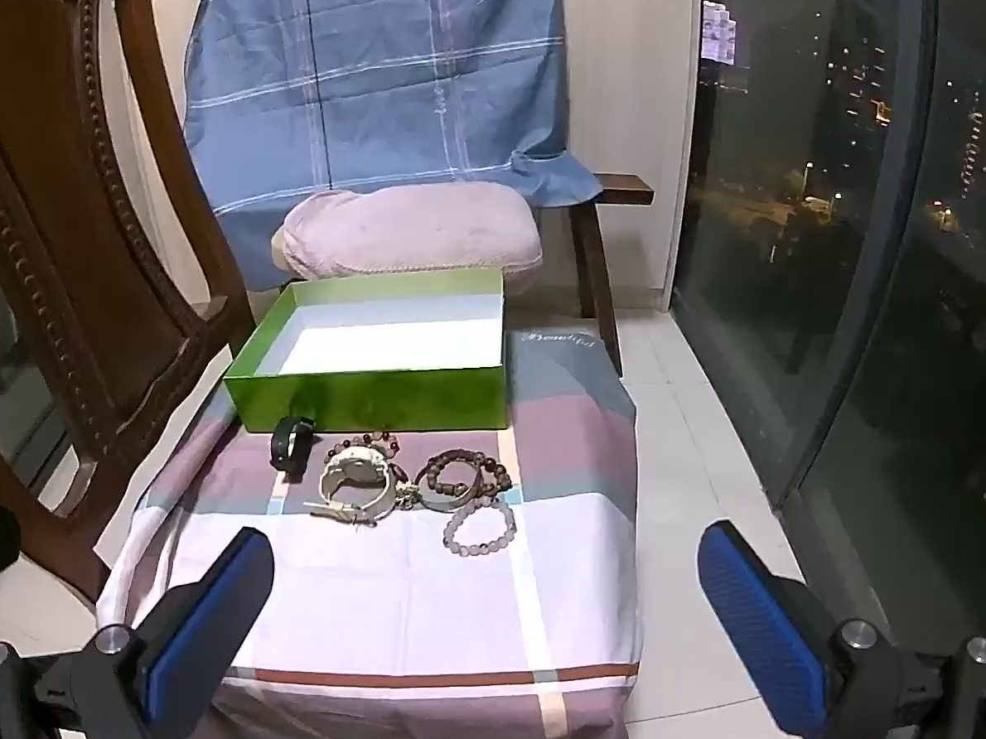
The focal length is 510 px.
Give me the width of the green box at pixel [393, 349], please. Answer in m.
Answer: 0.299
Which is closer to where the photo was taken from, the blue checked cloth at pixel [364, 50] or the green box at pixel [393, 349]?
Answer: green box
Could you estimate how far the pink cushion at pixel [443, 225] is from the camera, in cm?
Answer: 71.8
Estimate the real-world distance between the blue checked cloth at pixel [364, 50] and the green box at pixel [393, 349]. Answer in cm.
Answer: 87.0
